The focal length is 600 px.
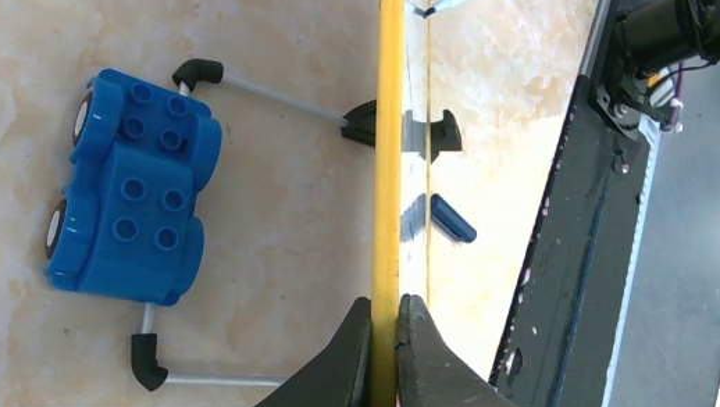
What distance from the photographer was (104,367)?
25.5 centimetres

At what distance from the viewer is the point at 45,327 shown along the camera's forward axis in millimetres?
245

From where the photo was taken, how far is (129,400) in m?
0.259

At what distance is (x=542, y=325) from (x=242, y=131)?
10.30 inches

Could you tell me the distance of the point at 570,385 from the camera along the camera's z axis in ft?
1.431

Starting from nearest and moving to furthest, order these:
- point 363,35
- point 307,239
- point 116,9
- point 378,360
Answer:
point 378,360
point 116,9
point 307,239
point 363,35

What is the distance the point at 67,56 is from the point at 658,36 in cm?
48.2

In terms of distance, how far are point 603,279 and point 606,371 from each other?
75 millimetres

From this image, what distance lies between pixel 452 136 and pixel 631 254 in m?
0.257

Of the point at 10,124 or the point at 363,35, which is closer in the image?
the point at 10,124

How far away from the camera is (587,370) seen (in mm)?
452

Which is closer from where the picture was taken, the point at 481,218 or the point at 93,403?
the point at 93,403

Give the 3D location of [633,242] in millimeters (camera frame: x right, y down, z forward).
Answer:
(246, 35, 528)

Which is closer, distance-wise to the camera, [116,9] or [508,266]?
[116,9]

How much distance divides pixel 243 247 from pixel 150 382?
0.256 feet

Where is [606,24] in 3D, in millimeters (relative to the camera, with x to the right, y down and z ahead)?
(235, -170, 569)

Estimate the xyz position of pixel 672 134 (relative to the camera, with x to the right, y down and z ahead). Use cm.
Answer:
(32.7, -7.3, 61.7)

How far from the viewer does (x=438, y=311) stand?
376mm

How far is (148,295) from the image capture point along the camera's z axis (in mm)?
249

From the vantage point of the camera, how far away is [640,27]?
543 mm

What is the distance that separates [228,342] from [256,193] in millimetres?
77

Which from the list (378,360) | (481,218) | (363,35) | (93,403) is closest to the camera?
(378,360)

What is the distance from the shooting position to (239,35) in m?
0.326
